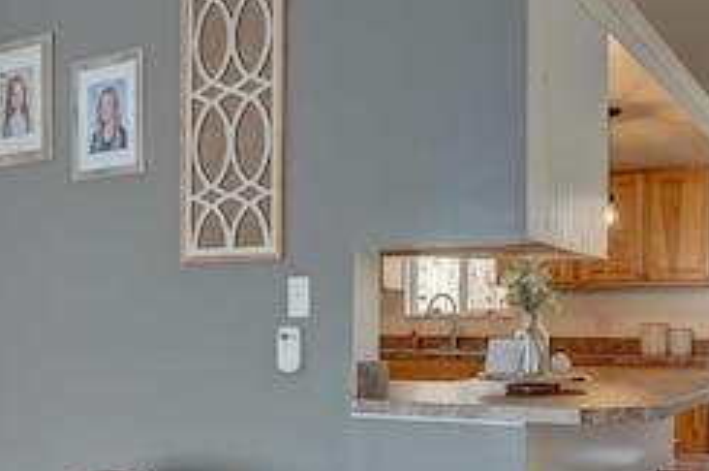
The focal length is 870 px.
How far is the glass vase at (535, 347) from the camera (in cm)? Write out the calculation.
Edge pixels: (530, 310), (536, 376)
Physical span: about 22.9 cm
Apparent span = sqrt((536 - 530)^2 + (376 - 310)^2) = 66 px
Distance from the camera = focal length * physical span / apparent span = 870 * 22.9 / 66 = 301.9 cm
